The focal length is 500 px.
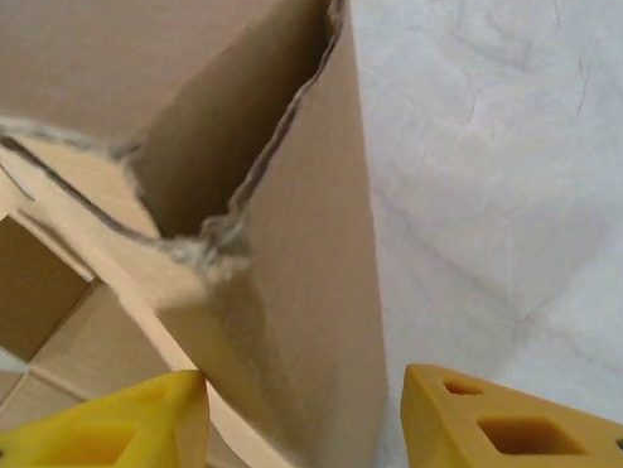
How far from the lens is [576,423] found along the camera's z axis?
0.070 meters

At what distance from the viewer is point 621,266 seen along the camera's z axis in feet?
0.673

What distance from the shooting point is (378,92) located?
0.967 ft

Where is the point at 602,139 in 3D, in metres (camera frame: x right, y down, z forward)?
(0.145, -0.047, 0.247)

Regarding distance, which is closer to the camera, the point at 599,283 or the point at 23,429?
the point at 23,429

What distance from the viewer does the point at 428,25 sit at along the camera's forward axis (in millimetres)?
331

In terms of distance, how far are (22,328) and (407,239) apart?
0.574 feet

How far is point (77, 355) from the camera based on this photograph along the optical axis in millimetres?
216

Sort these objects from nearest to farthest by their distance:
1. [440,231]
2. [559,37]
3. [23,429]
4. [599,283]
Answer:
[23,429], [599,283], [440,231], [559,37]

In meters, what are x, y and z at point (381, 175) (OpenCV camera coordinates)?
(0.036, -0.030, 0.254)

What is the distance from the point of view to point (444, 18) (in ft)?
1.093

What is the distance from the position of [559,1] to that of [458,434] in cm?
34.8

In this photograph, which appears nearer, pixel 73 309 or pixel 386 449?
pixel 386 449

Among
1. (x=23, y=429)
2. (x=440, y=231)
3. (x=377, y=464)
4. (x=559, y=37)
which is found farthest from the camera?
(x=559, y=37)

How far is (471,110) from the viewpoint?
27.4 centimetres

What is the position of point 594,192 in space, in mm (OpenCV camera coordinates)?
(130, -19, 229)

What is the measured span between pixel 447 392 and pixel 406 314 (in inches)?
5.02

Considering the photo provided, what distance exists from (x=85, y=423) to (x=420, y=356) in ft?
0.476

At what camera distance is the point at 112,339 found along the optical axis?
0.218 m

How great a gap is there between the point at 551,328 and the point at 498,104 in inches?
5.32

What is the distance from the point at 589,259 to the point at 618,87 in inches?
4.67

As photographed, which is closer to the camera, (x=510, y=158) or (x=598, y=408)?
(x=598, y=408)

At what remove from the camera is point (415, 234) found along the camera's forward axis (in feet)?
0.751
